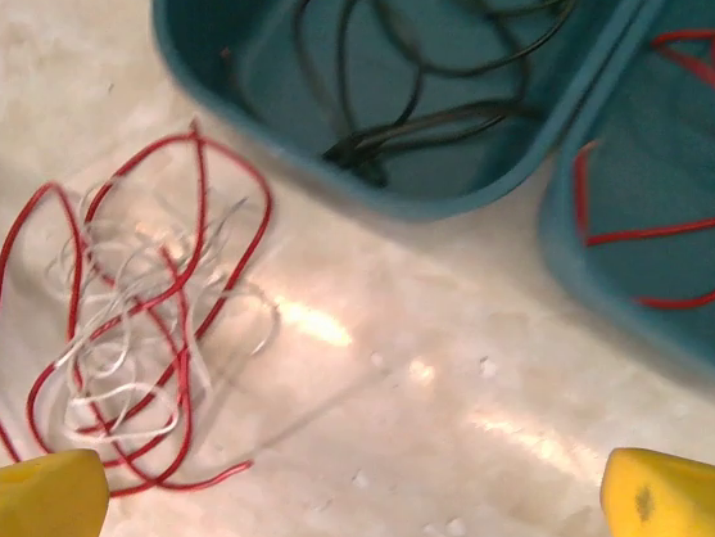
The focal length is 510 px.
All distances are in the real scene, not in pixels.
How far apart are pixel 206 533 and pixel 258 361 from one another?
0.082 meters

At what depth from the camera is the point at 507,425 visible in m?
0.229

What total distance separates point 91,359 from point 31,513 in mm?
189

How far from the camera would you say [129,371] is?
0.787 ft

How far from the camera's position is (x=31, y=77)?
0.265 metres

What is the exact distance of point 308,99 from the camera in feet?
0.828

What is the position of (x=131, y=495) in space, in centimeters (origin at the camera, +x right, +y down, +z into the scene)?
(-10.6, 10.6, 23.1)

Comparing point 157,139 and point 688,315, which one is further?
point 157,139

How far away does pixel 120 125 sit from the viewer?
259 mm

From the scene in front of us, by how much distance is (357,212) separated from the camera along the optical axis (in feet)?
0.809

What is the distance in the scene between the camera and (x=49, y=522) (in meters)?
0.076

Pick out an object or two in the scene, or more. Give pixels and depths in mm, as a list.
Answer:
- dark teal plastic bin (236, 61): 250 mm

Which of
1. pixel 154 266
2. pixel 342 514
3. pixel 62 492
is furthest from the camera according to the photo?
pixel 154 266

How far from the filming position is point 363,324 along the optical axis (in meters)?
0.239

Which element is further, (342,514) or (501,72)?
(501,72)

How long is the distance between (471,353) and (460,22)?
16.4 centimetres

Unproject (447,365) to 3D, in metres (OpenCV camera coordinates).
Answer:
(0.042, 0.045, 0.234)

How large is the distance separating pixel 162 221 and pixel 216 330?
0.201ft
